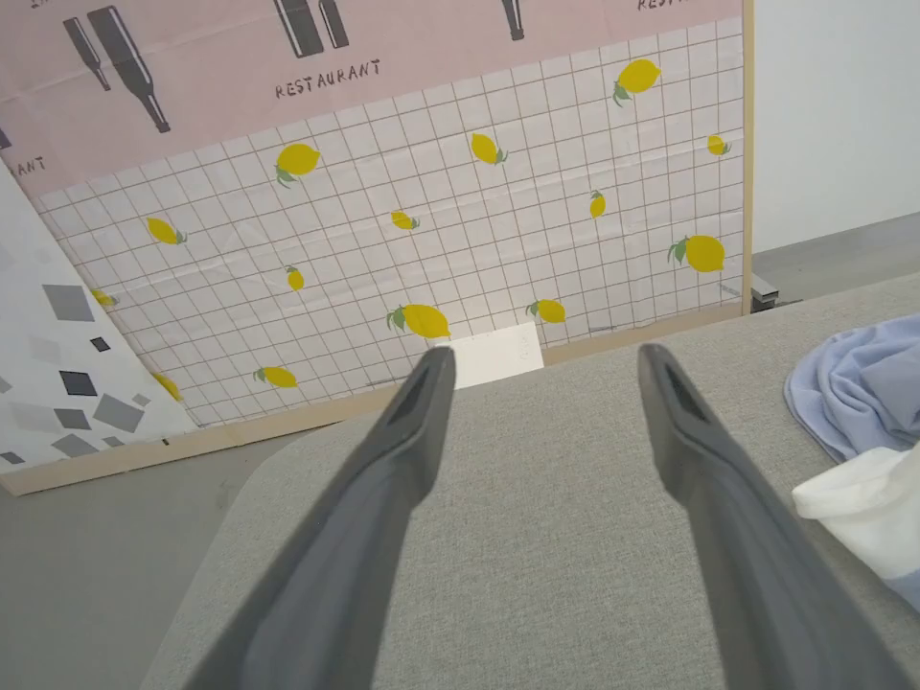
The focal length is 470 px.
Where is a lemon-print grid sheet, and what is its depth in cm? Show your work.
Pixel: (428, 241)
Edges: (107, 309), (742, 156)
Size in the image = √((742 - 107)² + (309 - 156)²) = 653 px
Actual size ≈ 123.0 cm
Distance from the camera = focal length · actual size / size in the image = 470 · 123.0 / 653 = 88.5 cm
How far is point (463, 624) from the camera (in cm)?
26.8
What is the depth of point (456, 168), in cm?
81.7
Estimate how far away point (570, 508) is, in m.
0.32
